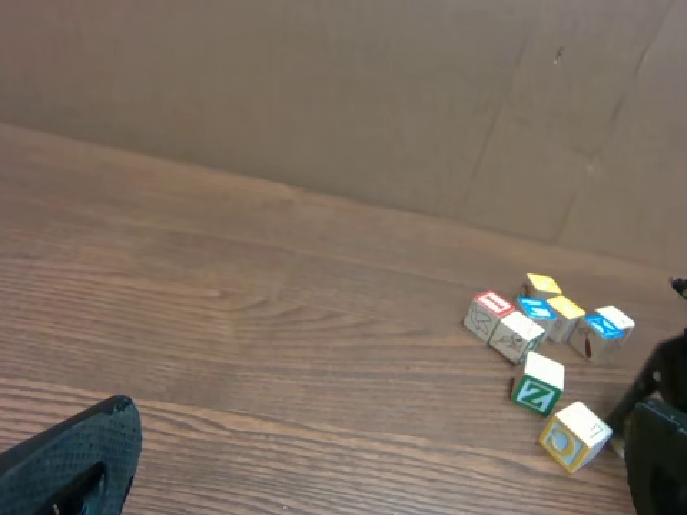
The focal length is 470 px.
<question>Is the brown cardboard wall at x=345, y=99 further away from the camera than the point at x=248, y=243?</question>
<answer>Yep.</answer>
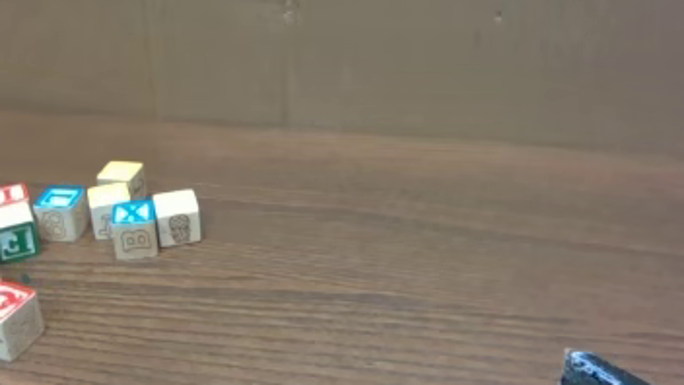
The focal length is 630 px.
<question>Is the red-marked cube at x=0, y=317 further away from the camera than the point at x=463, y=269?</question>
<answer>Nope.</answer>
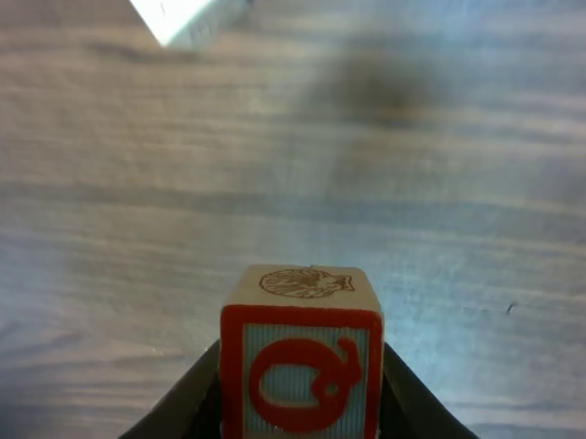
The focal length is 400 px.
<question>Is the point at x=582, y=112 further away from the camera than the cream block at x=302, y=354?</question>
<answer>Yep.</answer>
